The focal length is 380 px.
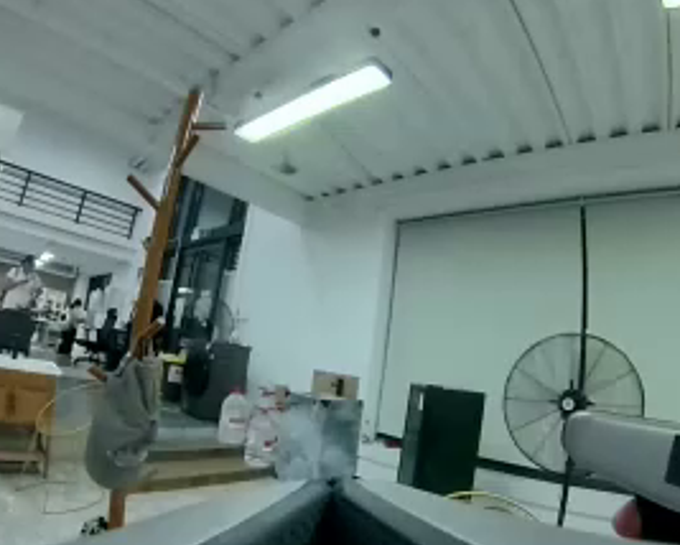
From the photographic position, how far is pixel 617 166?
284.2 centimetres

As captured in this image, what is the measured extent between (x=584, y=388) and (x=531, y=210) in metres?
1.911

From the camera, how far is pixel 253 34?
238.0 centimetres

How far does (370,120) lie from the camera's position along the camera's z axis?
3.251 meters

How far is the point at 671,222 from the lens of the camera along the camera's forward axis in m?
2.643

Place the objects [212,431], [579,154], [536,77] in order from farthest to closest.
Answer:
[212,431] → [579,154] → [536,77]

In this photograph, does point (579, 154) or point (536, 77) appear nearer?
point (536, 77)

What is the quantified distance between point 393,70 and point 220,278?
434.1cm

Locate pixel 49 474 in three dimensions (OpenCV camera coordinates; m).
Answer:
(-2.372, 1.629, 2.441)

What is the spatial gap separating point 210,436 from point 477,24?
14.380 ft

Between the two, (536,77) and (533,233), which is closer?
(536,77)

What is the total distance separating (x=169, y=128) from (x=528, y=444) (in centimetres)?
408.1

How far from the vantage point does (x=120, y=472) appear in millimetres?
724

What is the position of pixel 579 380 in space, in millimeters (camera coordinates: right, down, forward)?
(1495, 659, 2123)

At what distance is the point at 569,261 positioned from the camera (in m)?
3.142

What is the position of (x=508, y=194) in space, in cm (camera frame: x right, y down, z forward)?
(157.6, -74.1, 344.1)

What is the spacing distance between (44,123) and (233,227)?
3179 mm

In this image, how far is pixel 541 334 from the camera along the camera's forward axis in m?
3.147

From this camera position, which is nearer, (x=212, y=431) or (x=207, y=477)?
(x=207, y=477)

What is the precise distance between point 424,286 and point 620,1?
9.715 feet

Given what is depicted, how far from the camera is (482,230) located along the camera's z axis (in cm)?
372.2

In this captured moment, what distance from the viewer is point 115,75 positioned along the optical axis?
2769mm

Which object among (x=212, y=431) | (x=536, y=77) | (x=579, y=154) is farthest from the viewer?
(x=212, y=431)
